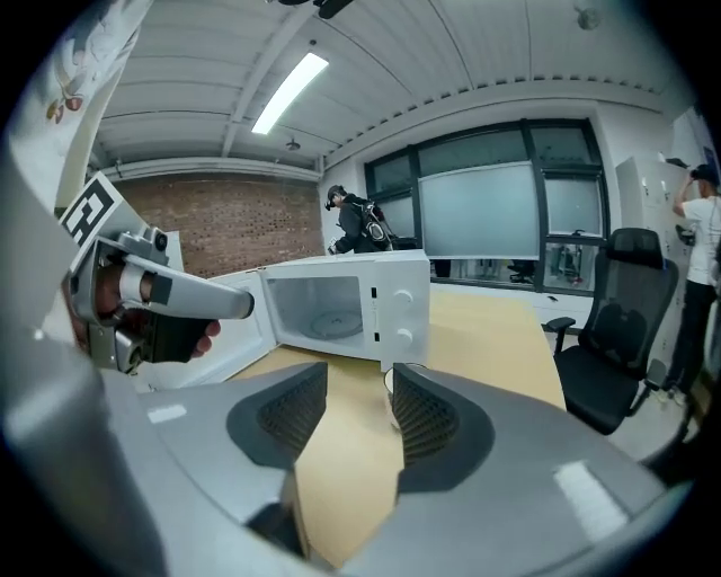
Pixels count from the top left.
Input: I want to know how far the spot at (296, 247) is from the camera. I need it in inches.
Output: 123.6 in
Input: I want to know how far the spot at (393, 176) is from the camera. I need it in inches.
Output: 100.4 in
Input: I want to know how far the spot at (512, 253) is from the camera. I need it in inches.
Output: 66.0 in
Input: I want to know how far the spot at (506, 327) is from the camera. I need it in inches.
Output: 17.8 in
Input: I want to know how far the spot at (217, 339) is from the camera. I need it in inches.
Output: 12.8 in
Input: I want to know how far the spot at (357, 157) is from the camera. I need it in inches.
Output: 98.2 in
